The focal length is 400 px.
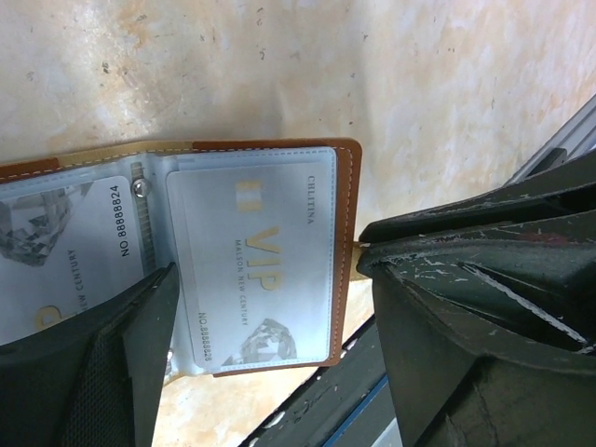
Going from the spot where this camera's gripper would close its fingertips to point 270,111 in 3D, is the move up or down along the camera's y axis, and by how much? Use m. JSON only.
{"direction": "up", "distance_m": 0.066}

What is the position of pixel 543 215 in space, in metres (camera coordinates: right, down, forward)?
(0.082, -0.003, 0.139)

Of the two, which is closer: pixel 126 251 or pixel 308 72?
pixel 126 251

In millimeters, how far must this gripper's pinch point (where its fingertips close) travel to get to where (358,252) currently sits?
34

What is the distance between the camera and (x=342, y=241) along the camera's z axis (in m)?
0.15

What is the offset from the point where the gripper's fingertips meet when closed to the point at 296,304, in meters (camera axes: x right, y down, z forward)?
(0.008, 0.012, 0.009)

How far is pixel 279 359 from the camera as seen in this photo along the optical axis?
166 millimetres

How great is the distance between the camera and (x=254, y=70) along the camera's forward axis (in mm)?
156

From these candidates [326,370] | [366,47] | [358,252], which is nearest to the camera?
[358,252]

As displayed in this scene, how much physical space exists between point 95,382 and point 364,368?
0.24m

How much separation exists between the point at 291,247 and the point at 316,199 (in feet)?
0.07

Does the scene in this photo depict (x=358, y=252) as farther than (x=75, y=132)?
Yes

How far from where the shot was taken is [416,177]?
0.856 feet

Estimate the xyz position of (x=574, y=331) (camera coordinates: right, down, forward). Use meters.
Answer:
(0.093, 0.036, 0.141)

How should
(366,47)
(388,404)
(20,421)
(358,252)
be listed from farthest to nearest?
(388,404) → (366,47) → (358,252) → (20,421)

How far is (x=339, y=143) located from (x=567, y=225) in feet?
0.24

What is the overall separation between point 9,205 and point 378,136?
0.17m

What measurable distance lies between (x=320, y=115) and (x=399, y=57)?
2.45 inches

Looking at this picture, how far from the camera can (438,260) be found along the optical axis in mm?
144

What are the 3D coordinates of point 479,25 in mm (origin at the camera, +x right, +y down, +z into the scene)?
(113, -124, 256)

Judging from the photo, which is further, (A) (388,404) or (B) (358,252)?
(A) (388,404)

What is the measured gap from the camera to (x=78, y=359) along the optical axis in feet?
0.23

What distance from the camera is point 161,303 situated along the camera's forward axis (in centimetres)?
12.3

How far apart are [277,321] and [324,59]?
0.12m

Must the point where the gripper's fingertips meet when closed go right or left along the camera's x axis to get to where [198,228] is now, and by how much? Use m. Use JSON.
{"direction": "left", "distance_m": 0.026}

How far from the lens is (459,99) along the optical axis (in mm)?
267

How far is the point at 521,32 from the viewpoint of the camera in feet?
0.98
